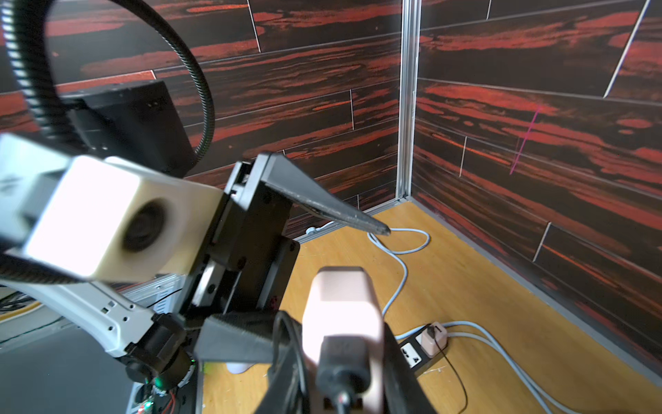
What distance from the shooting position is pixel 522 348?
1.421 ft

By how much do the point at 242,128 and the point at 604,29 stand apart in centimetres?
67.8

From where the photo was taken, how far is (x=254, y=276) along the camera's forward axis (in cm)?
14.7

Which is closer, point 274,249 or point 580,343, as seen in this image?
point 274,249

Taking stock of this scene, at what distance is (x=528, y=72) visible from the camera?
1.390ft

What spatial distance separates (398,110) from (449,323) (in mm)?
592

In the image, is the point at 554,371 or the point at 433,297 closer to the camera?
the point at 554,371

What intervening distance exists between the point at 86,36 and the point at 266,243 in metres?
0.589

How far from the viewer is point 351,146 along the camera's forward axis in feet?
2.466

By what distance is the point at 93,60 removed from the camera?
444 mm

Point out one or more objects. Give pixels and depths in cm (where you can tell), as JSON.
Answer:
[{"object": "black USB plug", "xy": [343, 365], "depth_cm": 6.1}, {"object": "black socket strip", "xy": [412, 355]}]

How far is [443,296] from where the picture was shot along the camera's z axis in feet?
1.768

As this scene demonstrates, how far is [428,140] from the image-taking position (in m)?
0.722

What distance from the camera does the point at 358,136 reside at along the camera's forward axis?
2.438 ft

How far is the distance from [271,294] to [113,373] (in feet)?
1.987

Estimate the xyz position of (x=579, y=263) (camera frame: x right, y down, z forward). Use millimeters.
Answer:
(471, 104, 445)

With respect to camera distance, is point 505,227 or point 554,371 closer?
point 554,371

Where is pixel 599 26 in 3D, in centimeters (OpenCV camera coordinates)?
(37.6, -23.8, 32.8)
